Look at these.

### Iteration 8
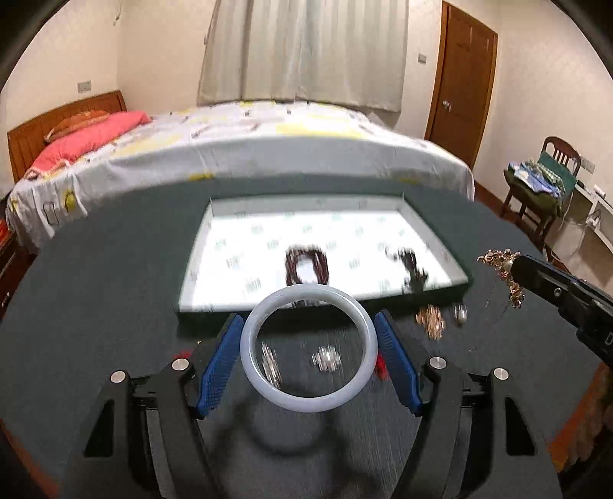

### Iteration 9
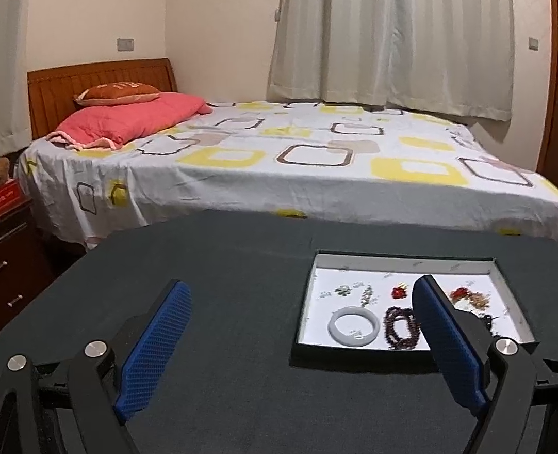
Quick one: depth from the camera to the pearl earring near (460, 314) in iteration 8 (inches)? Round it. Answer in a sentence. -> Looking through the camera, the pearl earring near (460, 314) in iteration 8 is about 9 inches away.
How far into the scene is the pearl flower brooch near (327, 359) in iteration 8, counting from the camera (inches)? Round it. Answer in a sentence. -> Relative to the camera, the pearl flower brooch near (327, 359) in iteration 8 sits at a depth of 7 inches.
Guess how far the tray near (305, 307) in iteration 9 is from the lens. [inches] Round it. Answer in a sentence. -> By my estimate, the tray near (305, 307) in iteration 9 is 17 inches from the camera.
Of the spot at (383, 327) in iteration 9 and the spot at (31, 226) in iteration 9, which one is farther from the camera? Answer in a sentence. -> Of the spot at (31, 226) in iteration 9 and the spot at (383, 327) in iteration 9, the one farther from the camera is the spot at (31, 226) in iteration 9.
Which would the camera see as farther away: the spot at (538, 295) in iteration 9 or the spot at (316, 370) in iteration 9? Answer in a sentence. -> In terms of distance to the camera, between the spot at (538, 295) in iteration 9 and the spot at (316, 370) in iteration 9 the larger belongs to the spot at (538, 295) in iteration 9.
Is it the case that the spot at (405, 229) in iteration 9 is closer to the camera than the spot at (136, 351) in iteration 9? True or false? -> false
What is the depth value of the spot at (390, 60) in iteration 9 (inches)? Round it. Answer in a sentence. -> The spot at (390, 60) in iteration 9 sits 68 inches from the camera.
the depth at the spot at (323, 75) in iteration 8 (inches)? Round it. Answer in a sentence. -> The range from the camera to the spot at (323, 75) in iteration 8 is 56 inches.
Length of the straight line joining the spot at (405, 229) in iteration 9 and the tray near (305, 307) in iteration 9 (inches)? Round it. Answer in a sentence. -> From the spot at (405, 229) in iteration 9 to the tray near (305, 307) in iteration 9 it is 15 inches.
